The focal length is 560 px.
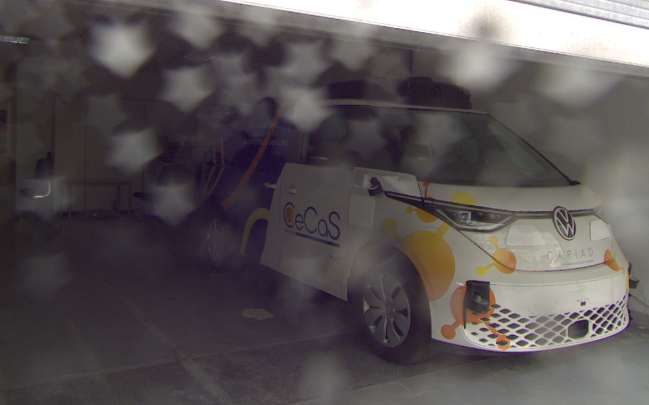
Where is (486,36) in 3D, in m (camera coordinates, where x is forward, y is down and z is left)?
(1.29, -0.36, -0.36)

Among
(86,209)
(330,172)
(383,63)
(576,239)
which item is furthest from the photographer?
(86,209)

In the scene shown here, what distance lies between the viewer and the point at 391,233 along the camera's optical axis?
386cm

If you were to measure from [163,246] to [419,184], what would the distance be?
8.10m

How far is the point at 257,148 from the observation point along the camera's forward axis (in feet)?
18.4

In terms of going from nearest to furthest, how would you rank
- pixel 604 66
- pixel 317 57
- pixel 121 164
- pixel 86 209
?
pixel 317 57 → pixel 604 66 → pixel 86 209 → pixel 121 164

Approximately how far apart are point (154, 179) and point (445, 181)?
7.94 meters

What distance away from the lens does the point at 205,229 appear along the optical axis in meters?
6.54

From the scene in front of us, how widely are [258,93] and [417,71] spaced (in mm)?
445

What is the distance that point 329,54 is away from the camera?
116 centimetres

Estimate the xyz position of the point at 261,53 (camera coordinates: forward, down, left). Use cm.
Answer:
(106, -28, 12)

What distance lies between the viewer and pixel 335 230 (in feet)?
14.5

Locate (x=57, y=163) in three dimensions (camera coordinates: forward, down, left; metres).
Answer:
(10.61, -0.74, 5.34)

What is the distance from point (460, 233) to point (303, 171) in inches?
63.1

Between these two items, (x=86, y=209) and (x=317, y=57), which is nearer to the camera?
(x=317, y=57)

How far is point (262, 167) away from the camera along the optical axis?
215 inches

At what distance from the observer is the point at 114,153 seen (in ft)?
36.9

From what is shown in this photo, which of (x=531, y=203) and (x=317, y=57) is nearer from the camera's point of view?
(x=317, y=57)

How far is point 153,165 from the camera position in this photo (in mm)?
11688

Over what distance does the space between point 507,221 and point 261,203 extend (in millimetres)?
2389

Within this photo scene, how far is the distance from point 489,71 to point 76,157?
1089 centimetres

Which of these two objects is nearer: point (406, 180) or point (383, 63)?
point (383, 63)

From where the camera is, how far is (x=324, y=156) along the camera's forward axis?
14.4 ft
